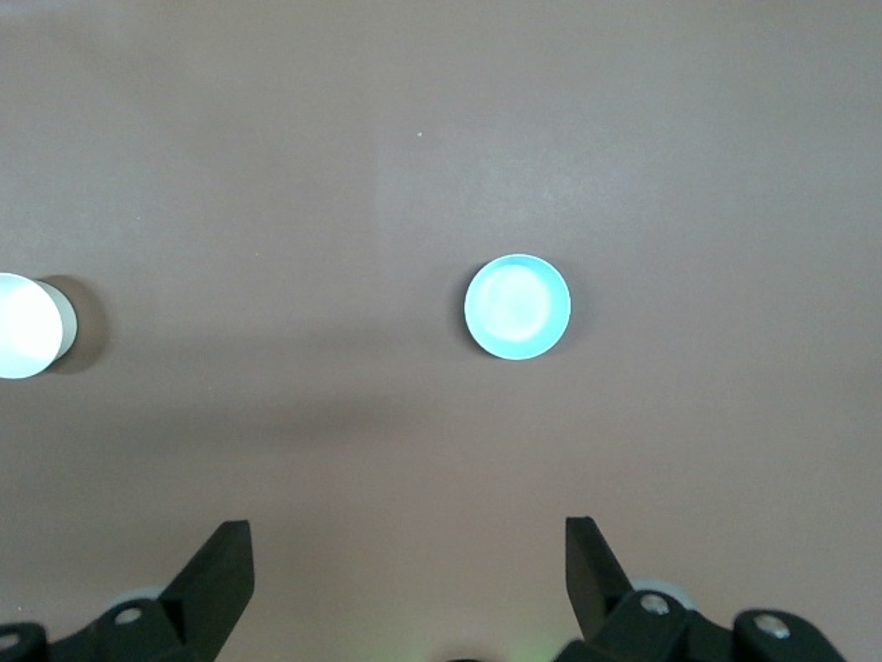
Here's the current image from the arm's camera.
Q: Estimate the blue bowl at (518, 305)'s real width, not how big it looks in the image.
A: 12.3 cm.
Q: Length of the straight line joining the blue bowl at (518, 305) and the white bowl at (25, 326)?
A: 57.7 cm.
